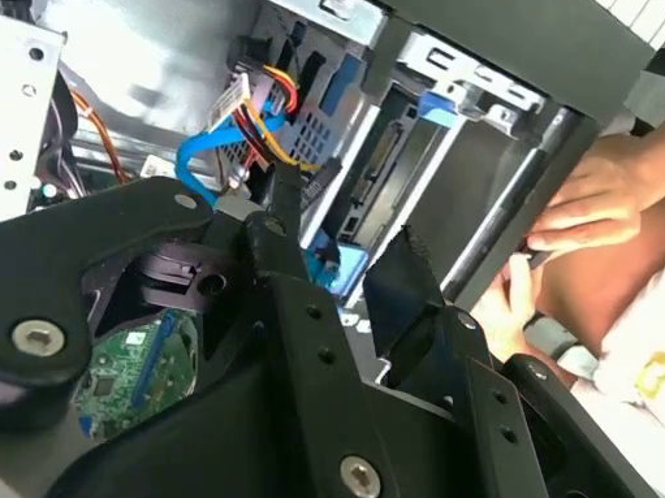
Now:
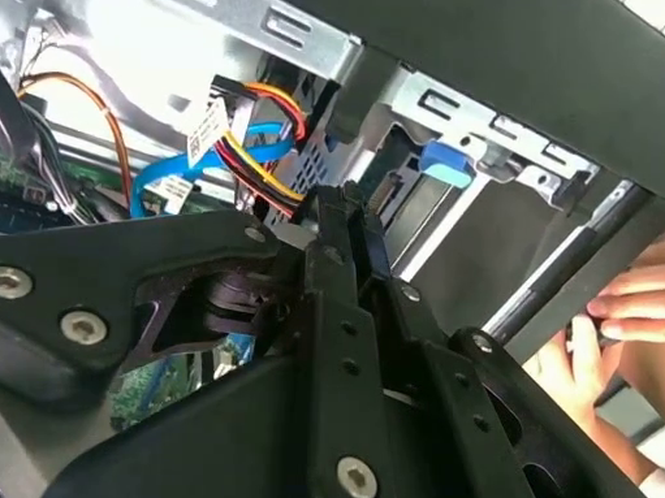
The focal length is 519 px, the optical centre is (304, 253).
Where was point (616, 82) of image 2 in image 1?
[557, 31]
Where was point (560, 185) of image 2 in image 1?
[517, 118]
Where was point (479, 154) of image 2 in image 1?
[460, 98]
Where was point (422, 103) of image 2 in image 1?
[429, 58]
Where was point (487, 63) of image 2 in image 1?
[474, 22]
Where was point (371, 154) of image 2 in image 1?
[377, 108]
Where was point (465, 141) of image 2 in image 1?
[450, 89]
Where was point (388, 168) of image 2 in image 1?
[390, 119]
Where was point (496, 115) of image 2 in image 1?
[479, 63]
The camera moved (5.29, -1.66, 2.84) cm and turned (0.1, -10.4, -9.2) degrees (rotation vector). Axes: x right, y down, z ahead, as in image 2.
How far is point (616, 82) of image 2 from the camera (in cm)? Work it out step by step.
In image 1: (557, 31)
Lens distortion: small
With the camera's turn undone = (557, 31) rotated by (-0.1, 10.4, 9.2) degrees = (724, 61)
Shift in x = 724 − 616 = 108 px
Pixels from centre = 724 − 304 = 420 px
Depth = (focal length × move right − pixels from centre × move ahead) ÷ shift = (519 × 5.29 − 420 × 2.84) ÷ 108 = (2745.51 − 1192.8) ÷ 108 = 1552.71 ÷ 108 = 14.4 cm
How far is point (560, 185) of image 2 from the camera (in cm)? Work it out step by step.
In image 1: (517, 118)
Lens distortion: small
With the camera's turn undone = (517, 118) rotated by (-0.1, 10.4, 9.2) degrees = (659, 153)
Shift in x = 659 − 560 = 99 px
Pixels from centre = 659 − 304 = 355 px
Depth = (focal length × move right − pixels from centre × move ahead) ÷ shift = (519 × 5.29 − 355 × 2.84) ÷ 99 = (2745.51 − 1008.2) ÷ 99 = 1737.31 ÷ 99 = 17.5 cm
